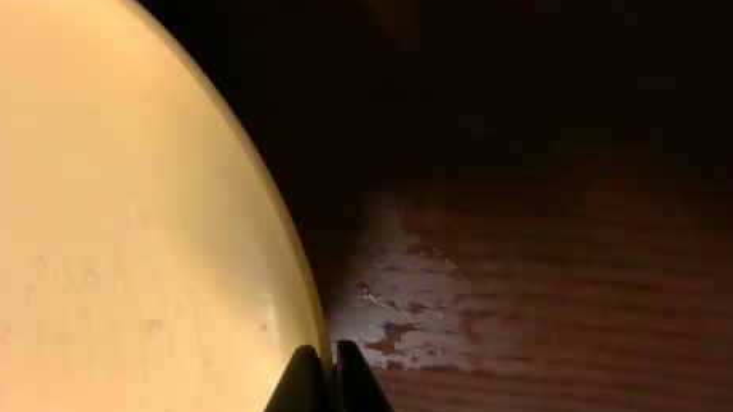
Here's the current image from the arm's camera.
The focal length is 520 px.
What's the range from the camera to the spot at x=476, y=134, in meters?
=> 0.123 meters
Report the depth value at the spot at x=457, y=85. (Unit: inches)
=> 4.8 inches
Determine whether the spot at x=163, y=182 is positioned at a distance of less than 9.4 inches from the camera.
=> Yes
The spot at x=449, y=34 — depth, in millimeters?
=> 118 millimeters
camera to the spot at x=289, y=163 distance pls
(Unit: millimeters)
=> 127 millimeters
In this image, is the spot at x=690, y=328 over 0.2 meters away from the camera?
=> No
